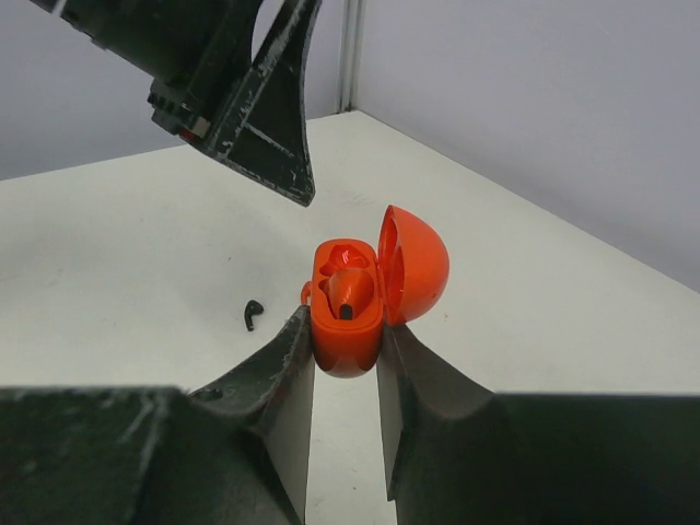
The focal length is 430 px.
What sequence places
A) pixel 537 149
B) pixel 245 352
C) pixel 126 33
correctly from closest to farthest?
pixel 126 33 → pixel 245 352 → pixel 537 149

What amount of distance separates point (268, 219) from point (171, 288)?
0.153 metres

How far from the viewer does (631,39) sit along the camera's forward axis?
48.3 centimetres

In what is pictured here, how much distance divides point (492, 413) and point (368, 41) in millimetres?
874

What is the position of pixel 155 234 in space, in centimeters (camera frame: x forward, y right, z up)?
(48.0, -22.2, 3.5)

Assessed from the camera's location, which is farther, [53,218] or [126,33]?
[53,218]

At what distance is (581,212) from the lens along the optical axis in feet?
1.960

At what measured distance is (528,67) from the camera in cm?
58.4

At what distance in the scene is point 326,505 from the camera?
0.915 feet

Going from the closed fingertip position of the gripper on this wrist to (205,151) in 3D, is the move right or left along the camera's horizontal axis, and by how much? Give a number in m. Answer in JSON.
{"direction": "left", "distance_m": 0.074}

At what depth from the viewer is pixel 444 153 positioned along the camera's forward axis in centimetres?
74.9

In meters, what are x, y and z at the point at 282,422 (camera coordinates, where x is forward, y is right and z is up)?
(0.071, -0.011, -0.026)

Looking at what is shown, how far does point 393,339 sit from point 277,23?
182 mm

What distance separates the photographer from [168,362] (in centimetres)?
35.2

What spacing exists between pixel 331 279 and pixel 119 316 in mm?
333

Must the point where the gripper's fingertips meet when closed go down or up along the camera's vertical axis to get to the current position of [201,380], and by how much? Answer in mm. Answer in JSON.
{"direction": "down", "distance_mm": 75}

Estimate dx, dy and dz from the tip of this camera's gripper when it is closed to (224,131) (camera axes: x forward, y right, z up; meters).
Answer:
(0.066, -0.063, 0.086)

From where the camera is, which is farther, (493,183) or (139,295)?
(493,183)

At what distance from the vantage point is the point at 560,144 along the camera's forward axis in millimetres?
588

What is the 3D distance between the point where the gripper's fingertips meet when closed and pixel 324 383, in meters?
0.219

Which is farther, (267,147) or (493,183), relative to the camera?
(493,183)

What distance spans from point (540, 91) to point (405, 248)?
57.9 centimetres

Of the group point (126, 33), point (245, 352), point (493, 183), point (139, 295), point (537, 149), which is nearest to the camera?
point (126, 33)

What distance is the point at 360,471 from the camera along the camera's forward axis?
29.8 cm

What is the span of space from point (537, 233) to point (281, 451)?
0.560 meters

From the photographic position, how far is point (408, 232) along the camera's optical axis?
4.70 inches

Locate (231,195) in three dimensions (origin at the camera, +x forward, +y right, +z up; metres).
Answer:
(0.559, -0.158, 0.092)
